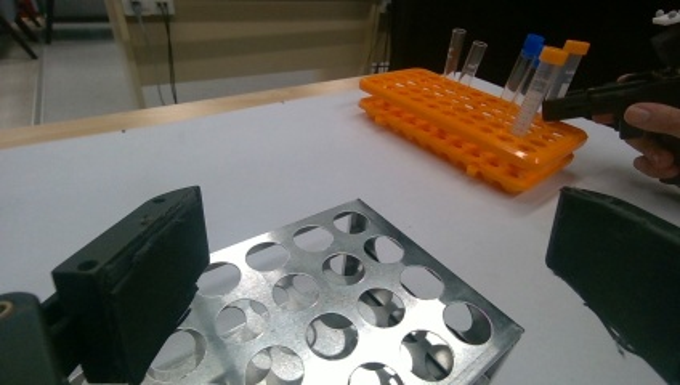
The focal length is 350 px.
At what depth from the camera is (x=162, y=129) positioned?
39.8 centimetres

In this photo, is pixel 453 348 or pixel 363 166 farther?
pixel 363 166

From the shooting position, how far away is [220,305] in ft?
0.427

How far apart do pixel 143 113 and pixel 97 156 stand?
0.511 feet

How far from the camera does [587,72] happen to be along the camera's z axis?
102.0 centimetres

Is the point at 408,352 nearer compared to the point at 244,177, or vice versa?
the point at 408,352

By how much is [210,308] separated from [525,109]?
326 mm

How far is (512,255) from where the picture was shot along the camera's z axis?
0.276 meters

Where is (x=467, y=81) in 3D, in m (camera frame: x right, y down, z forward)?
(0.150, -0.131, 0.408)

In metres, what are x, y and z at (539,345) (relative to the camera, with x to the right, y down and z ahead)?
(0.123, 0.094, 0.212)

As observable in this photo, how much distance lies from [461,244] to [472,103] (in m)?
0.208

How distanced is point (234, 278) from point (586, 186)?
0.367 meters

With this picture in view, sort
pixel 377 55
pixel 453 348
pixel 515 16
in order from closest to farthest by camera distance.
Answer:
pixel 453 348 < pixel 515 16 < pixel 377 55

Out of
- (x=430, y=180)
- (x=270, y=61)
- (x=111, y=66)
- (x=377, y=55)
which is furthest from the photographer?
(x=111, y=66)

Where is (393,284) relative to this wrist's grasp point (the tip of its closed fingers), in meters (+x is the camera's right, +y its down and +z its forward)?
(0.013, 0.037, 0.034)

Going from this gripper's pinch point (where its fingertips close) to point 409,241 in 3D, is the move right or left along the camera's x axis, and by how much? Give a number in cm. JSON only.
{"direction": "right", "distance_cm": 2.4}

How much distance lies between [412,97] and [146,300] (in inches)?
15.54

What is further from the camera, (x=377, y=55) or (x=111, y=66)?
(x=111, y=66)

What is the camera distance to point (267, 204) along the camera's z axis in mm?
302

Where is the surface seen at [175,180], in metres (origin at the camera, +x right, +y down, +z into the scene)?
(-0.151, -0.011, 0.319)

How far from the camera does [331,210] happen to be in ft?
0.601

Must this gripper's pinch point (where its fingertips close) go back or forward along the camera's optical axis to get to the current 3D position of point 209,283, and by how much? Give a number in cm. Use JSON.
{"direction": "forward", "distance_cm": 11.7}

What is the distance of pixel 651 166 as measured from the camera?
1.130 ft

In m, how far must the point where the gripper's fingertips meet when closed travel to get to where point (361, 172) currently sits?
0.248

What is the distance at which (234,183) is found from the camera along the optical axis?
323 millimetres

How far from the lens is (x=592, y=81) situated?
3.323 feet

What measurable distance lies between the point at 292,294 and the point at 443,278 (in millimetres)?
65
